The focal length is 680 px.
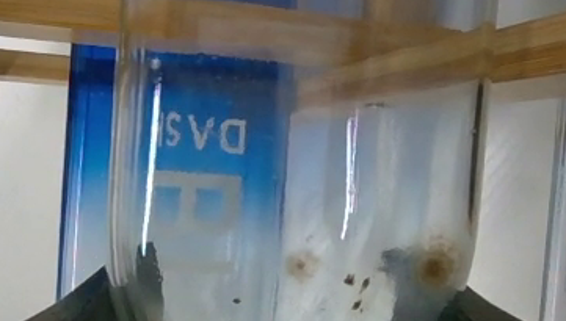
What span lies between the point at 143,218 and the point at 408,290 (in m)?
0.042

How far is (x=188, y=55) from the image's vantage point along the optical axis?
0.307 feet

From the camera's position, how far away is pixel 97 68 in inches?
8.44

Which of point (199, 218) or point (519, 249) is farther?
point (519, 249)

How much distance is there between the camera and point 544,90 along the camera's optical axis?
0.112 m

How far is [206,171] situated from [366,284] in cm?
2.9

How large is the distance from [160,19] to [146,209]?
0.089ft

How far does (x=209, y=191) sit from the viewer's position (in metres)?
0.096

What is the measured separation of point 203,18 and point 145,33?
0.41 inches

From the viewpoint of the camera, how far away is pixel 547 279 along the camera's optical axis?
0.222 m

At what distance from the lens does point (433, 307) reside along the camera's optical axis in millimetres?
105

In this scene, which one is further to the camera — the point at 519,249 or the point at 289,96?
the point at 519,249

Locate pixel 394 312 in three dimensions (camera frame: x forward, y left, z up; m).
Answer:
(0.104, -0.017, -0.024)

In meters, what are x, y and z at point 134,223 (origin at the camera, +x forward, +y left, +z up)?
(0.100, 0.022, -0.009)

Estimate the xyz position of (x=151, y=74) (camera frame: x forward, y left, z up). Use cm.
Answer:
(9.6, 1.9, 1.2)

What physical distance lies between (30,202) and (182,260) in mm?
254

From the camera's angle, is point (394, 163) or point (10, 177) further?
point (10, 177)

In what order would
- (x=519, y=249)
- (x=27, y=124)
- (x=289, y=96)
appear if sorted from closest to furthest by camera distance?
1. (x=289, y=96)
2. (x=519, y=249)
3. (x=27, y=124)

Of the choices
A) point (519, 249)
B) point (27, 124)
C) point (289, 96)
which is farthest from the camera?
point (27, 124)

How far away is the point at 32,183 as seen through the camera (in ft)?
1.079

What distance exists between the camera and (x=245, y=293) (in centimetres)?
9.9

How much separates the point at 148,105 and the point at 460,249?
0.179 ft

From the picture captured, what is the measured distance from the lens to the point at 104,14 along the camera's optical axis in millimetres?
137
